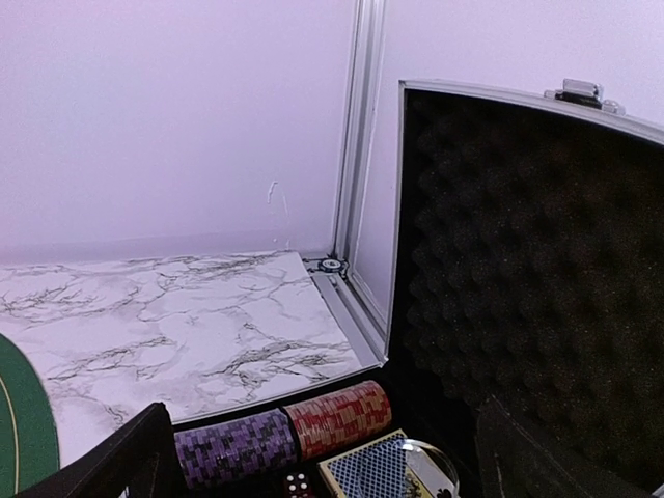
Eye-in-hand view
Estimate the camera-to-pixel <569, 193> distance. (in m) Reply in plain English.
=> Its depth is about 0.122 m.
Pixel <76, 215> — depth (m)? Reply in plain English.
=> Its depth is about 0.413 m.
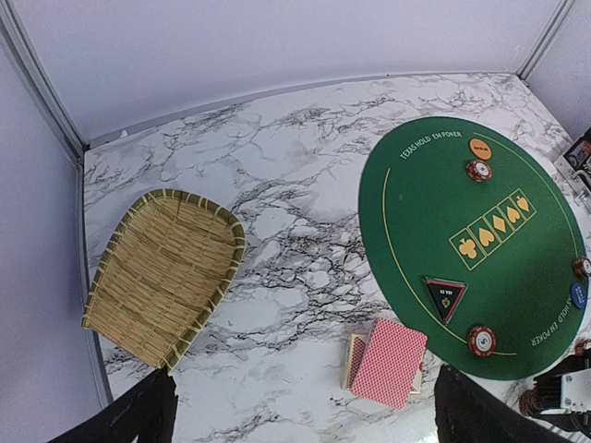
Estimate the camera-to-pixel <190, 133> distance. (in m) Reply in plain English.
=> Its depth is about 0.470 m.
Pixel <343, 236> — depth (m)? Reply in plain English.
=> Its depth is about 0.410 m.
